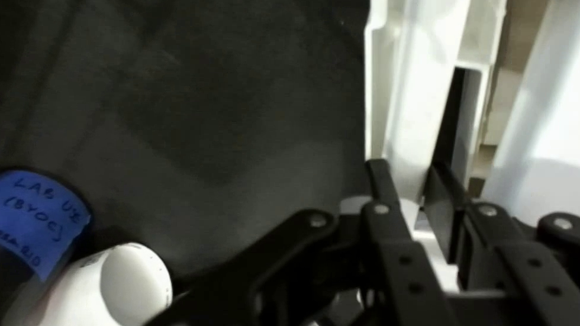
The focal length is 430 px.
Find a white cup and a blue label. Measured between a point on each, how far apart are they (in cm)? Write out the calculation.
White cup: pixel (131, 287), depth ≈ 25.5 cm
Blue label: pixel (31, 216), depth ≈ 22.9 cm
Gap across the image ≈ 6.2 cm
Depth gap = 25.5 − 22.9 = 2.6 cm
Straight-line distance = √(gap across the image² + depth gap²) = √(6.2² + 2.6²) = 6.7 cm
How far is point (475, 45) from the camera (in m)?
0.157
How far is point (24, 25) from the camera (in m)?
0.202
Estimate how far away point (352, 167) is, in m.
0.235
